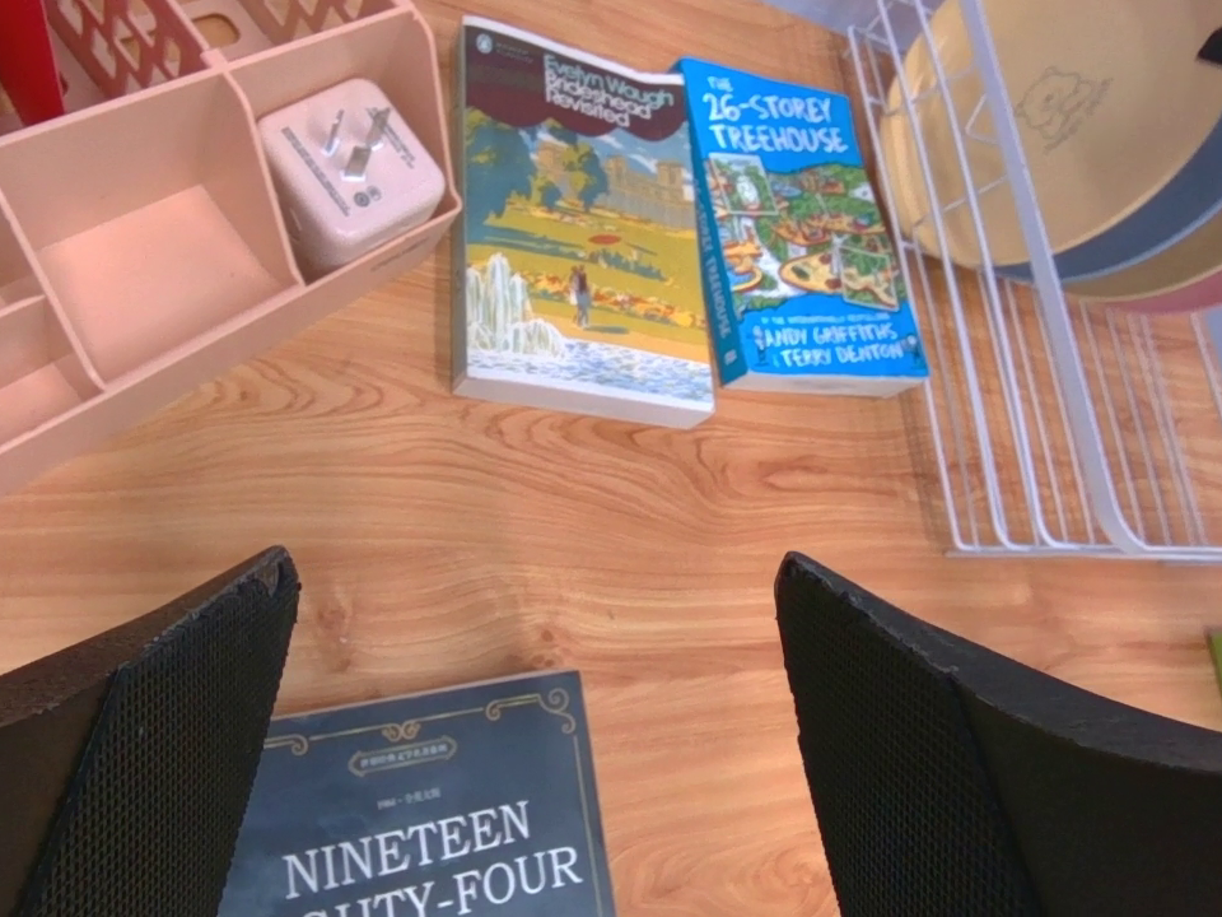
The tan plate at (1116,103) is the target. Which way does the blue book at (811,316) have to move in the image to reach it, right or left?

right

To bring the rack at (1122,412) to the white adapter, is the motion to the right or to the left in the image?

left

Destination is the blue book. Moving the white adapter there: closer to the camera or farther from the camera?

farther

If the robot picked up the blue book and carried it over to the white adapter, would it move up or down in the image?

up

